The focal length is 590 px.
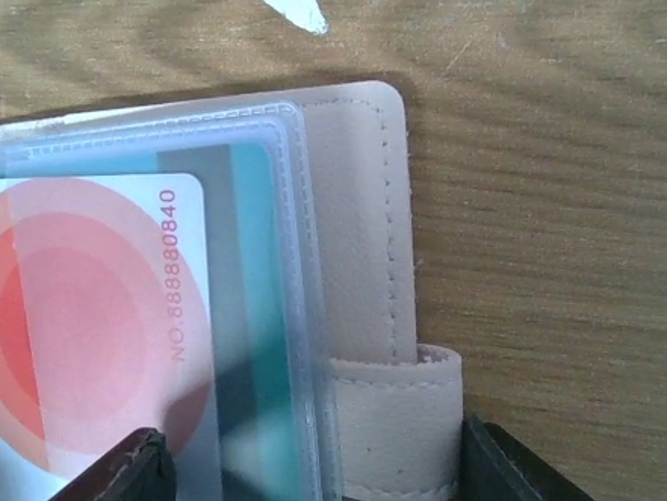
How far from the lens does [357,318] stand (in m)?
0.093

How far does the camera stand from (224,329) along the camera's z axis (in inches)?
3.59

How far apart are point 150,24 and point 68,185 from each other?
31 mm

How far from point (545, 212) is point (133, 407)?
73mm

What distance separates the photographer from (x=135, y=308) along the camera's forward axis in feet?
0.310

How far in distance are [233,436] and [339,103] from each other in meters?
0.055

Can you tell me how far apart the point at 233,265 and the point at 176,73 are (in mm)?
37

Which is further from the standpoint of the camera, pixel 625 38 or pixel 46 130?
pixel 46 130

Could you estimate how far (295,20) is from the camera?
95 millimetres

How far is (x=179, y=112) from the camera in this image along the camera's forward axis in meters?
0.100

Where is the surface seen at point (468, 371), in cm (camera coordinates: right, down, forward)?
(2.2, 1.9, 9.5)

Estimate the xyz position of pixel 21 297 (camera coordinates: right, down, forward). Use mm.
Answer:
(-55, 8, 102)

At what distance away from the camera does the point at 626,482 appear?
9.2 centimetres

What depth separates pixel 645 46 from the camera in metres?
0.084

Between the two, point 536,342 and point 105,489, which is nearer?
point 105,489

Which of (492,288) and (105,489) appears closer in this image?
(105,489)

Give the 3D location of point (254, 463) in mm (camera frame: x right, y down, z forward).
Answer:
(-13, 34, 94)

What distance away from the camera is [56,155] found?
0.097 metres

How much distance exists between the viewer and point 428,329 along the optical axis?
96 mm

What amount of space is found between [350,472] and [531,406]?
1.20 inches
